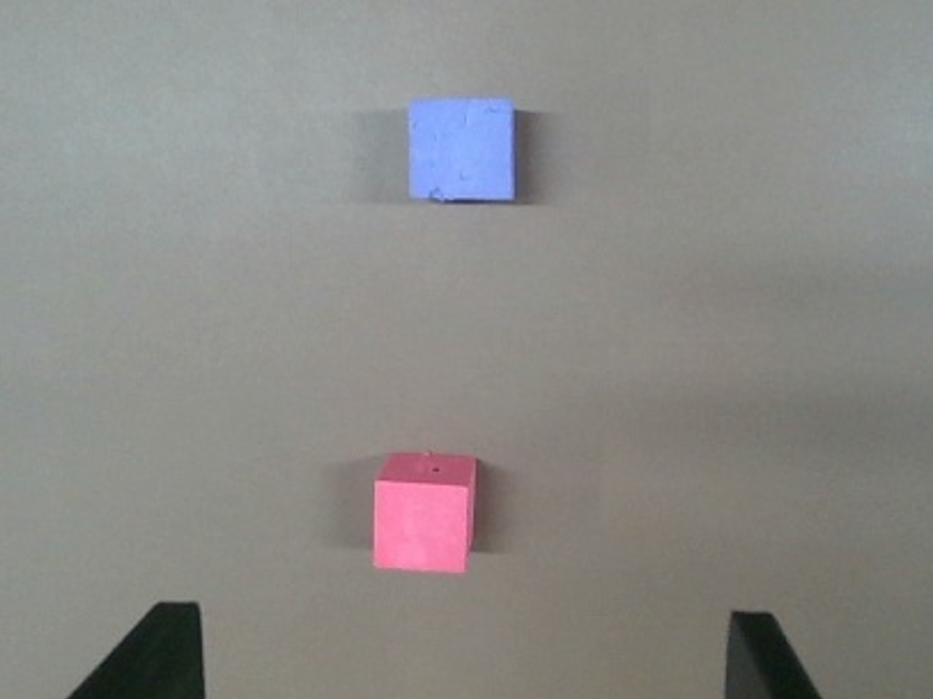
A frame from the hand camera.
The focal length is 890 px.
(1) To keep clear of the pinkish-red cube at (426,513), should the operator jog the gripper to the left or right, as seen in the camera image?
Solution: right
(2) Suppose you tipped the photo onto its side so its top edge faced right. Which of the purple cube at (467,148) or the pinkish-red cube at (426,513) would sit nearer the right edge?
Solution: the purple cube
